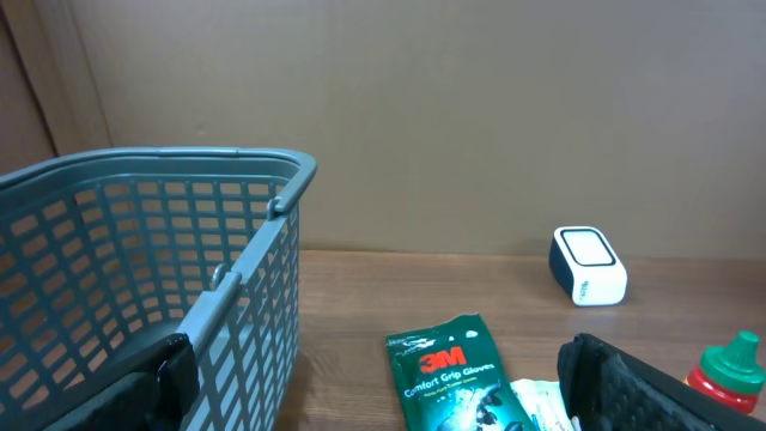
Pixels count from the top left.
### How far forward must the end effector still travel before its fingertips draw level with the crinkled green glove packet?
Looks like 252 mm.

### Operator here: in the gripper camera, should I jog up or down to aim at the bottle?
Looks like down.

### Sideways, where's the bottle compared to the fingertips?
283 mm to the right, roughly.

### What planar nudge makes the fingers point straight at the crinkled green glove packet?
78 mm to the right and 301 mm down in the end effector's frame.

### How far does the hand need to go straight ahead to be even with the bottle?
About 157 mm.

